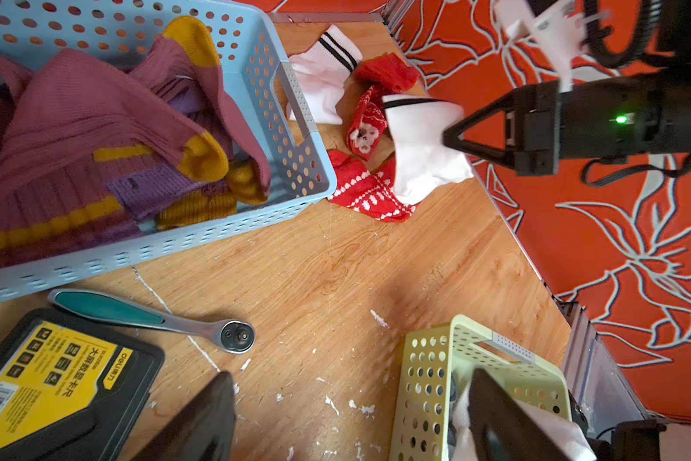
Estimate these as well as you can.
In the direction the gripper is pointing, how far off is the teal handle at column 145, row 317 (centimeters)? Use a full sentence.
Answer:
The axial distance from the jaws to the teal handle at column 145, row 317 is 11.1 cm.
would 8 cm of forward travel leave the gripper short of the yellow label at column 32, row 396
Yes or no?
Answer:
no
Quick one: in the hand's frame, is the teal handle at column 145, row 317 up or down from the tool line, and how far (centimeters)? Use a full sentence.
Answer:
The up/down offset of the teal handle at column 145, row 317 from the tool axis, in gripper coordinates, is 8.2 cm down.
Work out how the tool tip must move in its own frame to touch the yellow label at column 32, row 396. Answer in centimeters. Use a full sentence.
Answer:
In the end effector's own frame, reaching the yellow label at column 32, row 396 takes a move of 19.3 cm to the left, 8.2 cm down and 5.1 cm forward.
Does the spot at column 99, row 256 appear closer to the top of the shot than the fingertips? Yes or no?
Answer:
Yes.
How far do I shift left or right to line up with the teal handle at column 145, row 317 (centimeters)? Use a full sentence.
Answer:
The left/right gap between the gripper fingers and the teal handle at column 145, row 317 measures 16.2 cm to the left.
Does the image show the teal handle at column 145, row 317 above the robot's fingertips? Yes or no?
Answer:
Yes.
